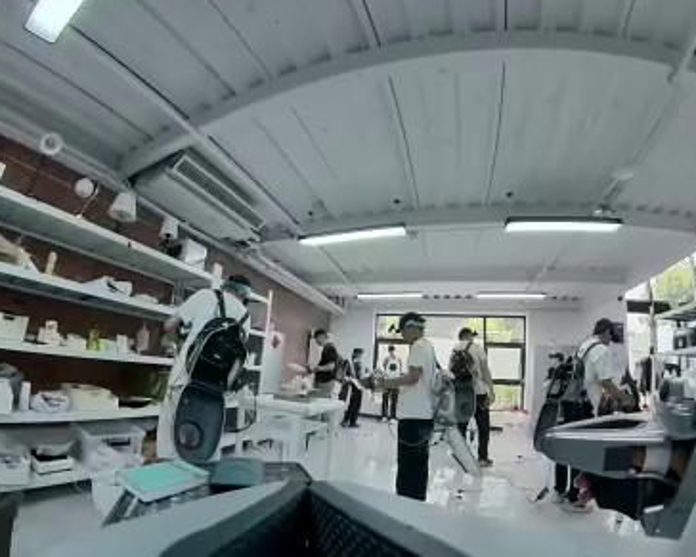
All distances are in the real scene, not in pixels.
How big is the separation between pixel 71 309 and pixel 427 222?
3.526 meters

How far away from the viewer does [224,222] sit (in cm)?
309.0

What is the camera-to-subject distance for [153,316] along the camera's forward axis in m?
2.450

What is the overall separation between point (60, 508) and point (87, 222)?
75.03 inches

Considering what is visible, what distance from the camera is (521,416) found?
5.124m

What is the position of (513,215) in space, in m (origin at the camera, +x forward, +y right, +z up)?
(3.029, 1.767, 0.719)

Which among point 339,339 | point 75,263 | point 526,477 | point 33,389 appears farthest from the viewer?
point 339,339

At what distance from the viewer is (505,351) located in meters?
5.522

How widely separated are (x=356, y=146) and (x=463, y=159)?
0.935 metres

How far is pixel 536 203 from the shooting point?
117.00 inches

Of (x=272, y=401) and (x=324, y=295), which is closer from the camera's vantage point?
(x=272, y=401)

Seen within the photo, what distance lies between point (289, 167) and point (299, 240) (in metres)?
0.874

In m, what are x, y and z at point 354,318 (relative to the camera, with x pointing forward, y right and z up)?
(5.768, 0.143, -0.793)

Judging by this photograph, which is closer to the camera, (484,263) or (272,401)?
(272,401)

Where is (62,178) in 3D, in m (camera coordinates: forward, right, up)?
(1.750, -2.314, 0.992)

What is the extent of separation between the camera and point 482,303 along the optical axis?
5770 mm

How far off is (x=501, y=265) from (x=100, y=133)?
17.638 feet

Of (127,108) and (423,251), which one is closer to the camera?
(127,108)

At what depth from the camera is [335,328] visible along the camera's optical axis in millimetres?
5805

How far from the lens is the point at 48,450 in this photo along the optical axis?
1.017 meters

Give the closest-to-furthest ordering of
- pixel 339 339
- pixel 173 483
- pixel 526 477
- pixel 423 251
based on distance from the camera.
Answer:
pixel 173 483
pixel 526 477
pixel 423 251
pixel 339 339

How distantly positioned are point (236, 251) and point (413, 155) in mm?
2492

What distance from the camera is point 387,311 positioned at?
5.665 meters
